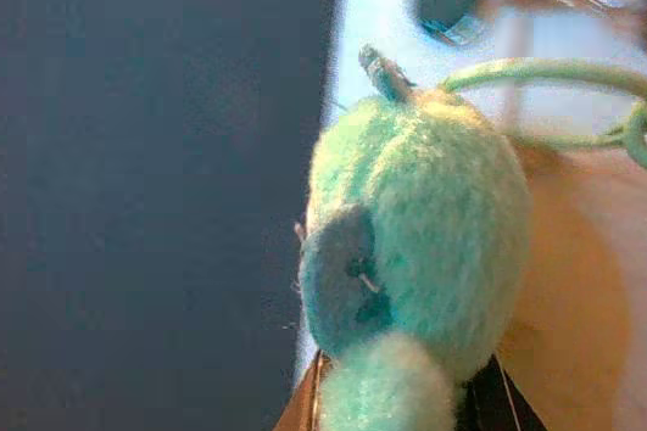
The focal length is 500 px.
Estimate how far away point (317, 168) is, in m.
0.078
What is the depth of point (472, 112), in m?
0.079
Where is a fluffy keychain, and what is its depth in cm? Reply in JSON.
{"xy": [416, 241], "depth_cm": 6.5}
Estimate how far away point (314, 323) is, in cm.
7.0
